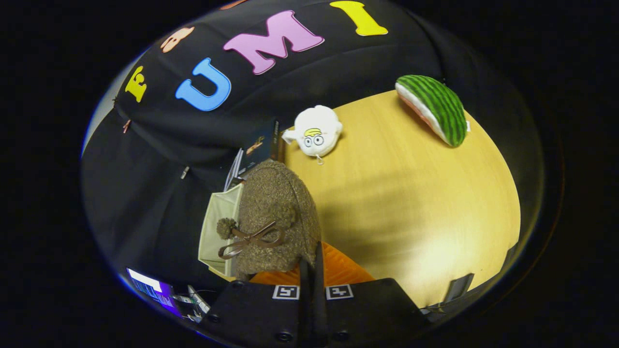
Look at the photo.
Estimate the true distance between the yellow wooden table seen at <411, 202> and the surface at <318, 273>.
29.3 cm
Which is further into the scene, the surface at <359, 108> or the surface at <217, 262>?
the surface at <359, 108>
How far does the camera sit from the surface at <205, 157>?
94.9 cm
How far from the camera would you say the watermelon-slice plush seen at <435, 108> is?
24.8 cm
Estimate the camera's range to the brown fuzzy shoe seen at <276, 213>.
12.4 cm
